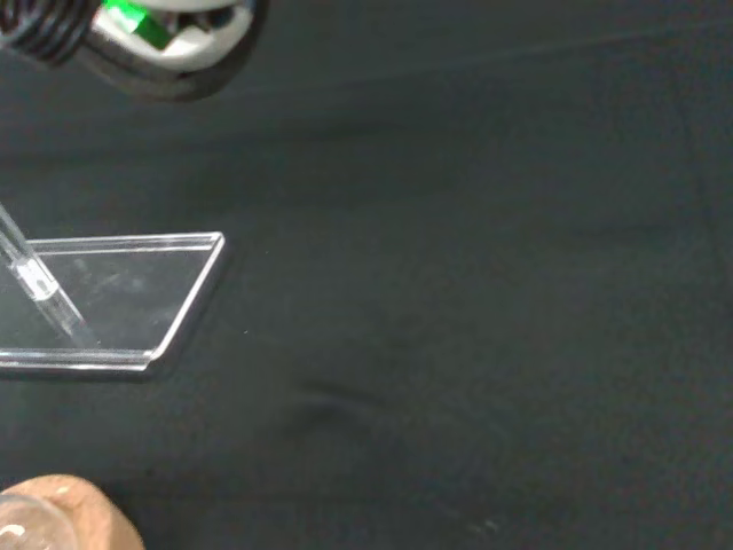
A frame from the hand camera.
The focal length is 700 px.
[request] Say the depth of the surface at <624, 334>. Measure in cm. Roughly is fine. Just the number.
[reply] 31
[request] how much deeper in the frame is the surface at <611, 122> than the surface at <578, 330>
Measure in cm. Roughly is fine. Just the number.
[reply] 11
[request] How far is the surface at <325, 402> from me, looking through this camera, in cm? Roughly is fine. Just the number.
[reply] 32
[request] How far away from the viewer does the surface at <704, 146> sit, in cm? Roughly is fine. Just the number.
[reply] 39
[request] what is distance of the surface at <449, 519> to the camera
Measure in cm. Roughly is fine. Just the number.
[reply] 26
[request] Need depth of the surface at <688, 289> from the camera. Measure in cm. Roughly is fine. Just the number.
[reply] 32
